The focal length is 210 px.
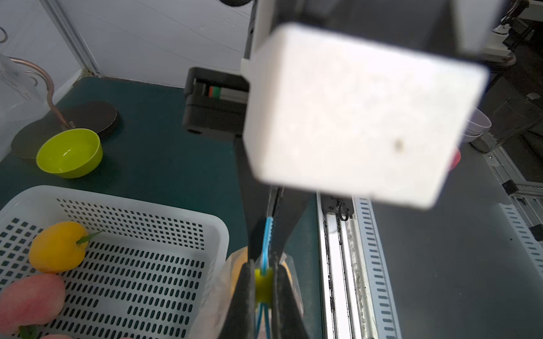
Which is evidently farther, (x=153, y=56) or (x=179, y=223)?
(x=153, y=56)

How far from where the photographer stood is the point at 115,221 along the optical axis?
38.0cm

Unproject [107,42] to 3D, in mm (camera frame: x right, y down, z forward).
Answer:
(-502, -364, 626)

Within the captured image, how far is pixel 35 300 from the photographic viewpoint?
0.999ft

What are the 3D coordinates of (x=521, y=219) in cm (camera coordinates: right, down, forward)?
(60.0, 11.1, 53.5)

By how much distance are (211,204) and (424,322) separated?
1.466 feet

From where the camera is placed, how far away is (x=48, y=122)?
1.701 ft

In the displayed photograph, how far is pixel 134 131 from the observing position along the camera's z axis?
21.66 inches

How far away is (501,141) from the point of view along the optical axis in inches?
23.67

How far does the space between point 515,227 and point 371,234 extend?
1.173 feet

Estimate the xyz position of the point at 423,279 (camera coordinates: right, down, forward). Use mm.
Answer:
(297, 201, 439)

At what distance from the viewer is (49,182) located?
0.456m

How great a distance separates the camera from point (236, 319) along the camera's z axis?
68mm

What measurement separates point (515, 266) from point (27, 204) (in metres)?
0.925

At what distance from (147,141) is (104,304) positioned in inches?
12.98

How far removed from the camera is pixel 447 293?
0.432 meters

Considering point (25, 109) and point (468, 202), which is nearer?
point (25, 109)

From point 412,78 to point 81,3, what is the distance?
0.847m

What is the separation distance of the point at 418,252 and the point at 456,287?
0.079 m

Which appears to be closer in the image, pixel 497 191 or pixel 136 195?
pixel 136 195

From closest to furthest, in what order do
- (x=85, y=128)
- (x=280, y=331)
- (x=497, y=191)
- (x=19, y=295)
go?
(x=280, y=331) → (x=19, y=295) → (x=85, y=128) → (x=497, y=191)

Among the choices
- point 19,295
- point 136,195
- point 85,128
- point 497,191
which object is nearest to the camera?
point 19,295

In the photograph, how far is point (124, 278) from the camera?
37.9 centimetres
